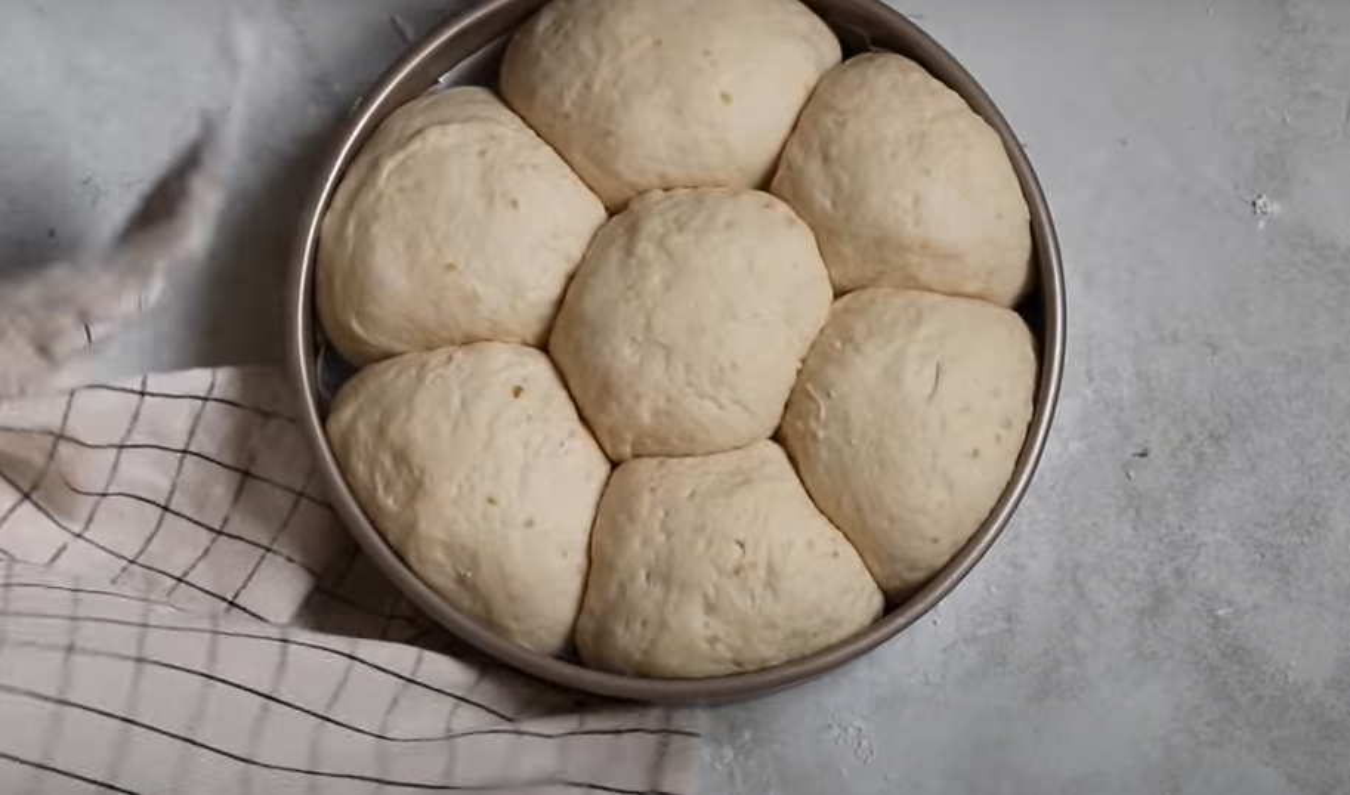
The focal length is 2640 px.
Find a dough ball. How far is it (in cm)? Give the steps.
Location: (476, 482)
Edges: (397, 358), (571, 633)
Apparent size = sqrt((571 - 397)**2 + (633 - 358)**2) = 325 px
Physical size ~ 9.7 cm
Distance from the camera = focal length * physical size / apparent size = 2640 * 9.7 / 325 = 78.8 cm
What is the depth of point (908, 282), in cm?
80.1
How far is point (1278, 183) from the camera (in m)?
0.90
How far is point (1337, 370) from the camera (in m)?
0.89
